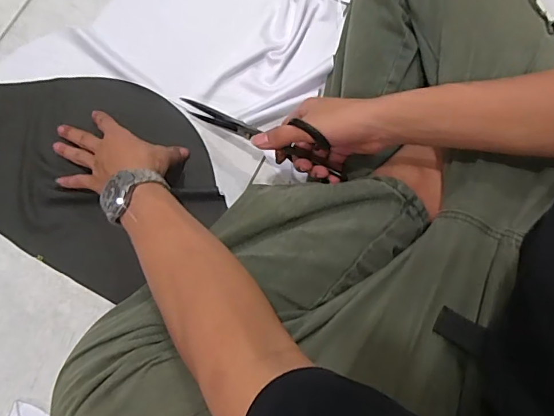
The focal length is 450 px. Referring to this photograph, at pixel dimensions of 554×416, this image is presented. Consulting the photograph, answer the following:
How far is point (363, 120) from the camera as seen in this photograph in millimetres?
446

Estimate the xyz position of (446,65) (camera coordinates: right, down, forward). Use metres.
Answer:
(0.180, -0.152, 0.492)

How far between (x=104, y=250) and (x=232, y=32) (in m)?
0.34

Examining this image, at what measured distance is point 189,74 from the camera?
1.997ft

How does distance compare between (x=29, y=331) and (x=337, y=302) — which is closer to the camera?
(x=337, y=302)

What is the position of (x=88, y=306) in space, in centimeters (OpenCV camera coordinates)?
(-22.8, 12.0, 54.2)

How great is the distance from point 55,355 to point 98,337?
0.631 feet

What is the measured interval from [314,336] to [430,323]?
112 mm

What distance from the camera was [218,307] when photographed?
1.067 ft

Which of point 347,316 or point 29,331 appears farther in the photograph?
point 29,331

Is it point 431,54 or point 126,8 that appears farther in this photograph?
point 126,8

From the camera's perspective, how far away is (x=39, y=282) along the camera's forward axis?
1.777 ft

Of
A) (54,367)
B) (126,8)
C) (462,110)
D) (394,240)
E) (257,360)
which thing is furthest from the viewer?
(126,8)

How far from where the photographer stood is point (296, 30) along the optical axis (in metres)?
0.63

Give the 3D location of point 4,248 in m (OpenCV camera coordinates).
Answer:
(-0.336, 0.050, 0.547)

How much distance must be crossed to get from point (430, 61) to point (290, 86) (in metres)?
0.18

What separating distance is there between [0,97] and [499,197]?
24.07 inches

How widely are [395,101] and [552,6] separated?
1.338 feet

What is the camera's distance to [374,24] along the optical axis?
1.694ft

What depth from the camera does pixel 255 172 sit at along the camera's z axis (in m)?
0.59

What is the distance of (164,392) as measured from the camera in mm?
345

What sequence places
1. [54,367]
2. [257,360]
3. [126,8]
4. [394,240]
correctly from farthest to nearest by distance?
[126,8]
[54,367]
[394,240]
[257,360]

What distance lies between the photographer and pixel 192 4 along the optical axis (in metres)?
0.64
